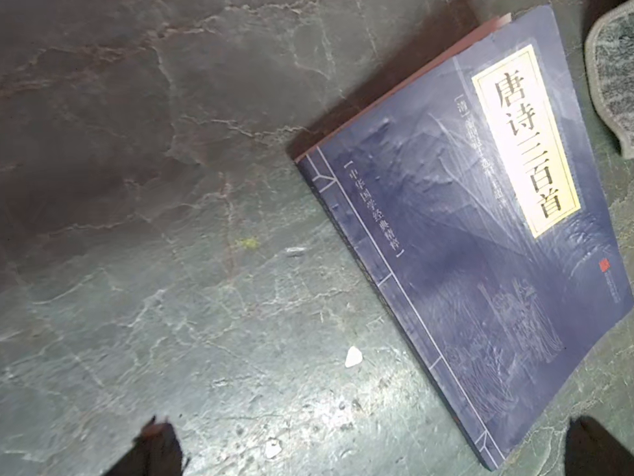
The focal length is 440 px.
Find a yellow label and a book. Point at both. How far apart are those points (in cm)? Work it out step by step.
Yellow label: pixel (511, 89), depth ≈ 21.7 cm
Book: pixel (454, 182), depth ≈ 21.8 cm
Gap across the image ≈ 5.1 cm
Depth gap = 21.8 - 21.7 = 0.1 cm
Total distance = sqrt(gap across the image^2 + depth gap^2) = sqrt(5.1^2 + 0.1^2) = 5.1 cm
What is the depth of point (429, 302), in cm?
21.3
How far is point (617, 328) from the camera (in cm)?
29.5
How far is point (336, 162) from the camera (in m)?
0.193
